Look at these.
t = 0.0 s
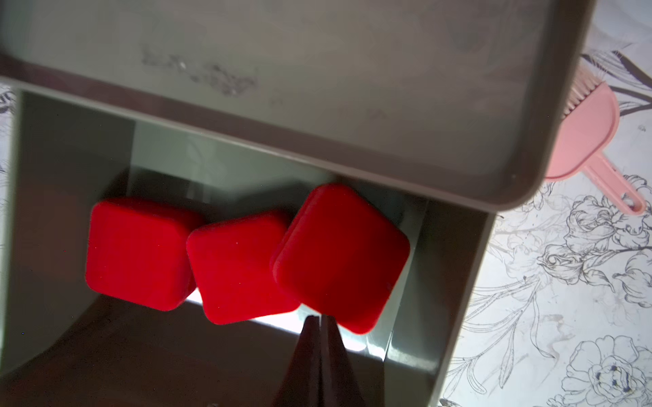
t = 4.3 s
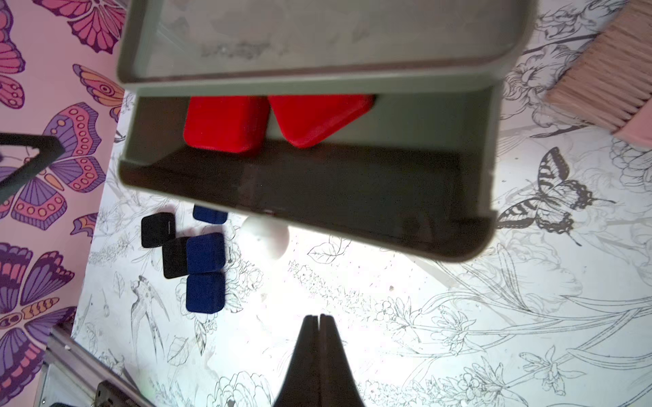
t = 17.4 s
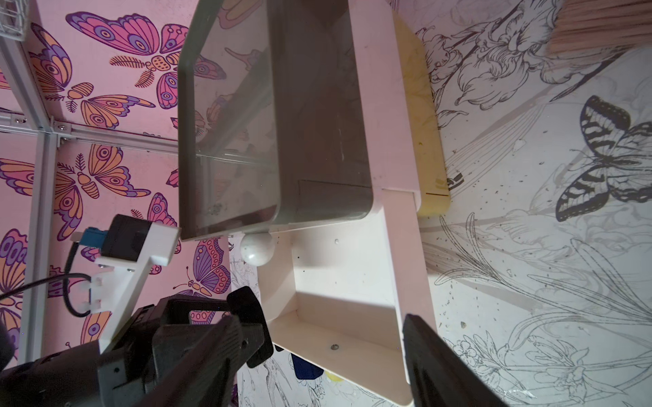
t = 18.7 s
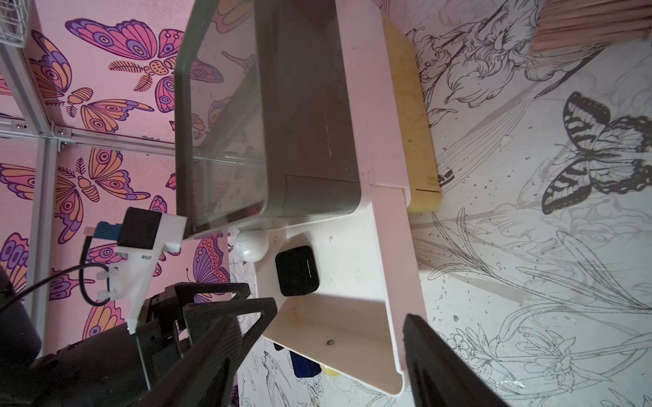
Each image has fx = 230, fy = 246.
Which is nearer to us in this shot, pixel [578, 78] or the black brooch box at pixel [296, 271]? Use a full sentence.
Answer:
The nearer to the camera, of pixel [578, 78] and the black brooch box at pixel [296, 271], is pixel [578, 78].
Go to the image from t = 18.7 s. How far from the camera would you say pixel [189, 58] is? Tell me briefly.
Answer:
Along the camera's viewing axis, pixel [189, 58] is 252 mm out.
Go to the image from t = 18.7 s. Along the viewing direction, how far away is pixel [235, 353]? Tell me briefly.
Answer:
The range from the camera to pixel [235, 353] is 93 mm.
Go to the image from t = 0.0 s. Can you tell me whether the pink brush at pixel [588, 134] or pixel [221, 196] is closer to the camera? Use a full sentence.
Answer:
Of the pink brush at pixel [588, 134] and pixel [221, 196], the shallower in depth is pixel [221, 196].
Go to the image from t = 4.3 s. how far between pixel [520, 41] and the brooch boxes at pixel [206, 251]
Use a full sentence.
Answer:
The 3D distance between pixel [520, 41] and the brooch boxes at pixel [206, 251] comes to 384 mm.
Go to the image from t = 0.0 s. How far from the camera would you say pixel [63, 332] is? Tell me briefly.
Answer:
The depth of pixel [63, 332] is 134 mm.
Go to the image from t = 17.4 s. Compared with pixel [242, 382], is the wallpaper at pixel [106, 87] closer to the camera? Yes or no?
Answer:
Yes.
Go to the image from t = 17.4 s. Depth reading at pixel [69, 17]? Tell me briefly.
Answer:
Along the camera's viewing axis, pixel [69, 17] is 350 mm out.
